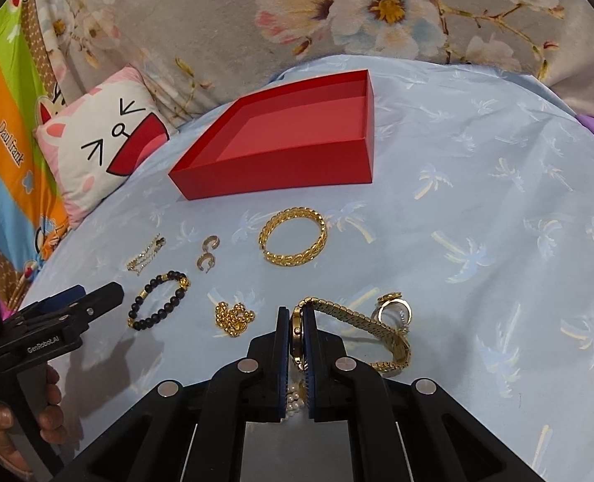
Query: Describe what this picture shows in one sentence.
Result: A black gripper holds a gold watch or bracelet above a pale blue patterned sheet where several pieces of jewelry lie near an open red box.
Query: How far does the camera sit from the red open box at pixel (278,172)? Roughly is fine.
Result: approximately 25 cm
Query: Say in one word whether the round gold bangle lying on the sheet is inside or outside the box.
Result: Outside
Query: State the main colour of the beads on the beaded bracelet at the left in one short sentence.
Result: The beads are mostly black.
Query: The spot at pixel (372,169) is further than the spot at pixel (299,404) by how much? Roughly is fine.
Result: approximately 12 cm
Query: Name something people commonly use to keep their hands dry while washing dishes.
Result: Rubber gloves
